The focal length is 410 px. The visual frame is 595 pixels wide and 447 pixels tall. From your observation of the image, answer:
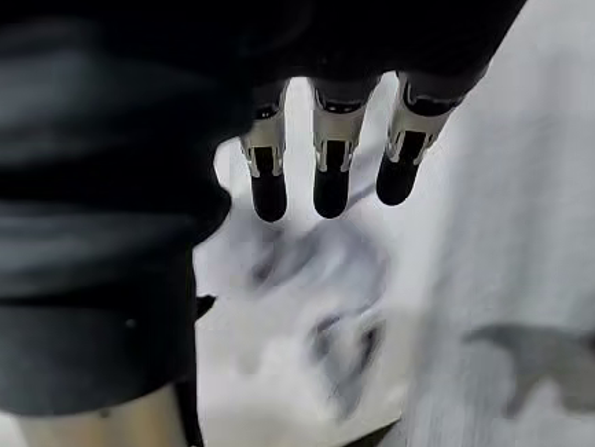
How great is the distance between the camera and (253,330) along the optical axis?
0.342 metres

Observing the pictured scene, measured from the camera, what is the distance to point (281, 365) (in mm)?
375

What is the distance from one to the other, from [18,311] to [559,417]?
1.989 ft

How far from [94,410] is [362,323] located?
461mm

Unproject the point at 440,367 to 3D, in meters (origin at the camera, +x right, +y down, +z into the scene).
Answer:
(0.207, 0.209, 0.575)

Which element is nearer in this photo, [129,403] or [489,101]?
[129,403]

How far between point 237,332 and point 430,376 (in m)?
0.377

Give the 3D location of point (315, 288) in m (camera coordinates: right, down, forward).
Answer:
(0.018, 0.065, 0.409)

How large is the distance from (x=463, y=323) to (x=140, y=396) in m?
0.580

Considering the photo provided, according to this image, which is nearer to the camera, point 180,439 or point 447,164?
point 180,439

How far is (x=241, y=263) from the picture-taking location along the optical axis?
0.325 meters

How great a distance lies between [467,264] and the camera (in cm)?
58.8

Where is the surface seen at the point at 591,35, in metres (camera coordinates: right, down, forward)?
(0.381, -0.242, 0.565)

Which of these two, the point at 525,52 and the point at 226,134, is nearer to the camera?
the point at 226,134

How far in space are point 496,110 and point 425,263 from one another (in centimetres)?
23.8

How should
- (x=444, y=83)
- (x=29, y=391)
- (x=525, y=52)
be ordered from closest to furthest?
1. (x=29, y=391)
2. (x=444, y=83)
3. (x=525, y=52)

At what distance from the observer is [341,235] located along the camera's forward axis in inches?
17.37

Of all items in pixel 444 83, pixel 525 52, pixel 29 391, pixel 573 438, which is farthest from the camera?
pixel 525 52

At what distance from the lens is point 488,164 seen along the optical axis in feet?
1.984

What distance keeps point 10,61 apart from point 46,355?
39mm

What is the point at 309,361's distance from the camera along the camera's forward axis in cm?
41.1

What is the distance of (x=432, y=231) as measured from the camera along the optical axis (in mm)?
629

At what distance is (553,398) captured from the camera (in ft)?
1.615
